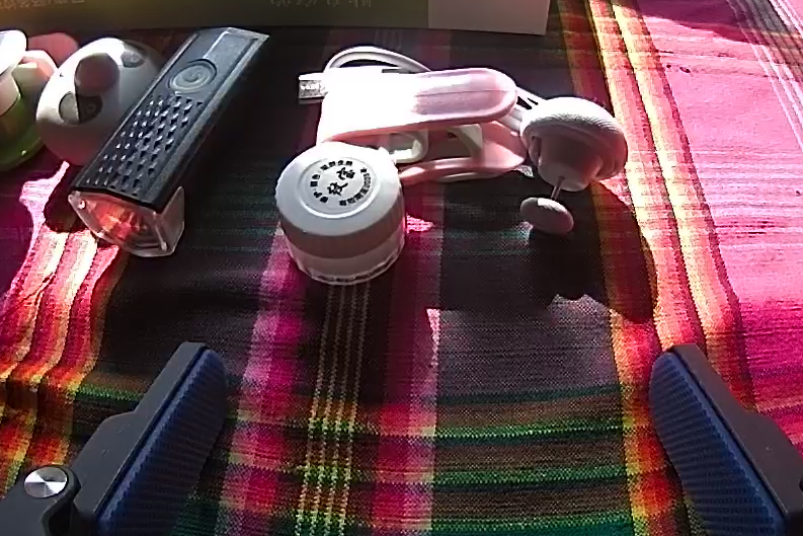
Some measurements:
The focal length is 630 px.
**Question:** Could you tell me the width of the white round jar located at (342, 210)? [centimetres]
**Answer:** 2.6 cm

